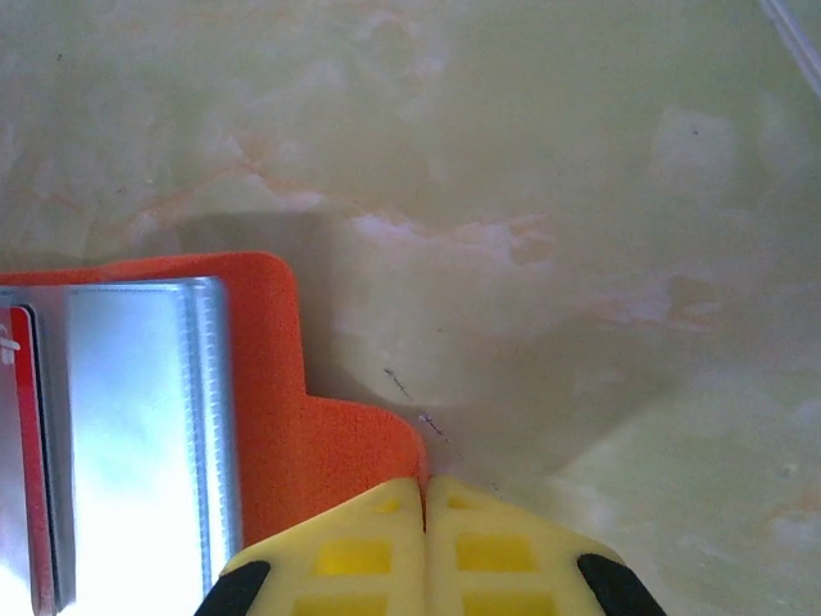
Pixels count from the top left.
Looking at the image, is the orange folding card holder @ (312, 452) situated on the gripper's left or right? Format: JSON
=> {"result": "left"}
What is the lateral distance, with direction, from the gripper tips to the red credit card? (Unit: metres) Format: JSON Positive means right.
=> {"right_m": -0.096}
Report the distance the orange folding card holder lies ahead of the fingertips along the gripper's heading. (Unit: metres) Format: JSON
=> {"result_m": 0.016}
Compute the up-down displacement of the red credit card from the gripper's pointing axis in the gripper's frame. (Unit: metres) Format: JSON Count up as positive.
=> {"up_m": 0.014}
